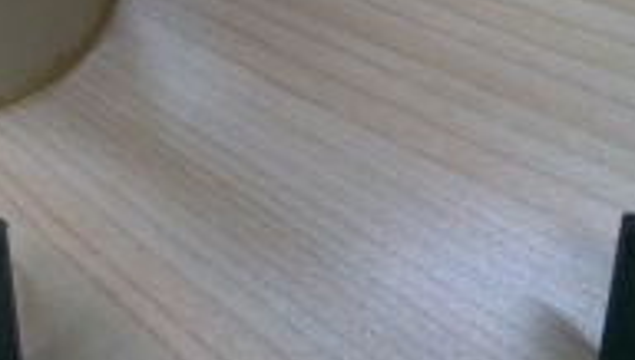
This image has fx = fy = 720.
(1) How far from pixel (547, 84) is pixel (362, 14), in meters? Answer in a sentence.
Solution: The 3D distance between pixel (362, 14) and pixel (547, 84) comes to 0.035 meters.
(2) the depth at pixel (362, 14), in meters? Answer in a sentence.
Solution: The depth of pixel (362, 14) is 0.135 meters.
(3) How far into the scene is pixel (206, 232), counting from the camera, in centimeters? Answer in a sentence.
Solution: The depth of pixel (206, 232) is 11.0 centimeters.
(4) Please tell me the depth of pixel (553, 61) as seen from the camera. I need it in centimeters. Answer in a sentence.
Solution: Seen from the camera, pixel (553, 61) lies at a depth of 13.3 centimeters.
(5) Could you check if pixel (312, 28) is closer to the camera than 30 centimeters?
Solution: Yes.
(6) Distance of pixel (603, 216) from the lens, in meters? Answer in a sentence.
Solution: Measured from the camera, pixel (603, 216) is 0.118 meters away.
